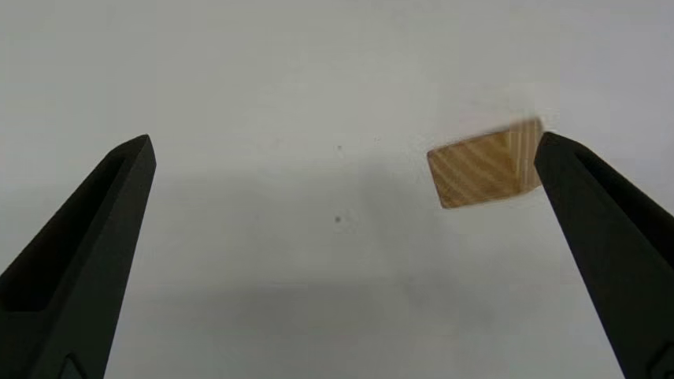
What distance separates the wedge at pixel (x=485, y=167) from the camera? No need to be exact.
The wedge at pixel (x=485, y=167) sits 20 cm from the camera.

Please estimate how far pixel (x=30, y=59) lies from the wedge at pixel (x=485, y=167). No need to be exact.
Between pixel (x=30, y=59) and the wedge at pixel (x=485, y=167), the distance is 19 cm.

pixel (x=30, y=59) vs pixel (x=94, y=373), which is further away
From the camera's viewpoint, the farther of pixel (x=30, y=59) and pixel (x=94, y=373) is pixel (x=30, y=59).

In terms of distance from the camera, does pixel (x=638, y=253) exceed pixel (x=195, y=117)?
No

